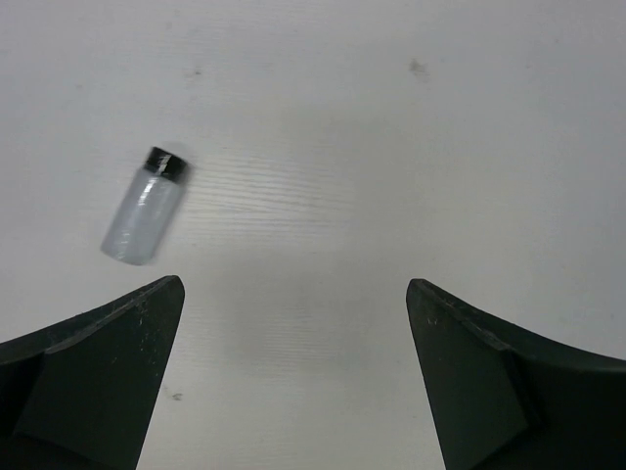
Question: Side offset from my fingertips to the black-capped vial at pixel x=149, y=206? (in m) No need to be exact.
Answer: Maybe 0.12 meters left.

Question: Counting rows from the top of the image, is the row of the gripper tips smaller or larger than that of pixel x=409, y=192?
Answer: The row number is larger for the gripper tips.

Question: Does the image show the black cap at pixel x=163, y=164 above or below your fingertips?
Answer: In the image, the black cap at pixel x=163, y=164 is above the fingertips.

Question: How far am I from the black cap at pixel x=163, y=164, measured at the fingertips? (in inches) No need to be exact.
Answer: approx 8 inches

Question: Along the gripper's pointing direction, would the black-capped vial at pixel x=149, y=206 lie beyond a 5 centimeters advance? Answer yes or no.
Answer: yes

